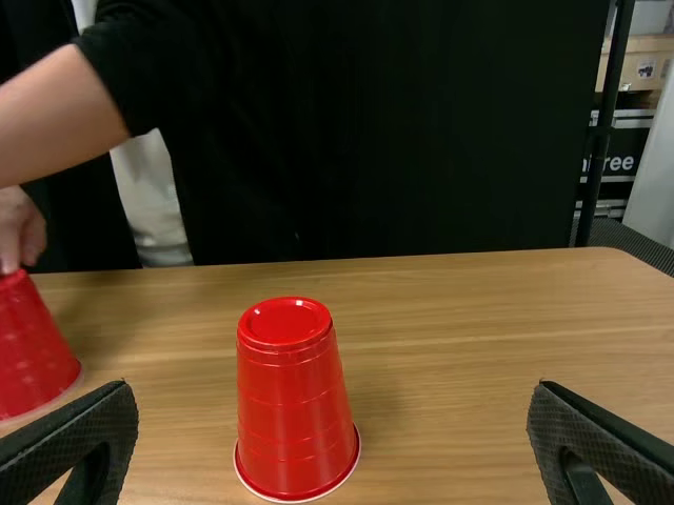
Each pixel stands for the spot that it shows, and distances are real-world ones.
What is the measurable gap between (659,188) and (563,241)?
5.104 feet

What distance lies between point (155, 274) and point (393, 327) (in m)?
0.382

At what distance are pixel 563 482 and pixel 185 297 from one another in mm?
531

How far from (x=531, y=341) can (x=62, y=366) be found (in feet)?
1.540

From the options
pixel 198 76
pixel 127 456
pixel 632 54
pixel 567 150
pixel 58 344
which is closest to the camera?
pixel 127 456

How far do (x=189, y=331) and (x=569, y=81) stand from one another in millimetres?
860

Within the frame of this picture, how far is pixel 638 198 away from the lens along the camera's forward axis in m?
2.133

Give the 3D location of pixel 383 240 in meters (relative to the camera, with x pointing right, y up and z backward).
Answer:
(0.108, 0.028, -0.832)

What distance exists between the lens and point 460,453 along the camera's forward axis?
0.994 ft

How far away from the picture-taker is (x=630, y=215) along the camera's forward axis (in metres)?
2.177

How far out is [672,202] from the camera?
6.569 ft

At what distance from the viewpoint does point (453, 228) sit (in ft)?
2.880

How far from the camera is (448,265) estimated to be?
2.005 ft

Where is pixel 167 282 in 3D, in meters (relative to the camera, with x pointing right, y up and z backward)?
(-0.238, -0.041, -0.598)

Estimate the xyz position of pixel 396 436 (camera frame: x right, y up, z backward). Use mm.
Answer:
(52, -144, -321)

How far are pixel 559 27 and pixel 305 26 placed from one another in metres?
0.506

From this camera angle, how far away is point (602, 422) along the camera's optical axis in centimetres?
7.0

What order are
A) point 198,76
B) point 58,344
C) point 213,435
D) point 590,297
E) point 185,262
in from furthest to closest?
point 185,262
point 590,297
point 198,76
point 58,344
point 213,435

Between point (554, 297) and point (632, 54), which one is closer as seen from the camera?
point (554, 297)

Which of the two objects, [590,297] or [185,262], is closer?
[590,297]

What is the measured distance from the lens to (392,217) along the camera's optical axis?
0.821 m

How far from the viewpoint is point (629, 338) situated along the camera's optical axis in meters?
0.426

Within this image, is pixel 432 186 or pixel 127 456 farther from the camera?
pixel 432 186
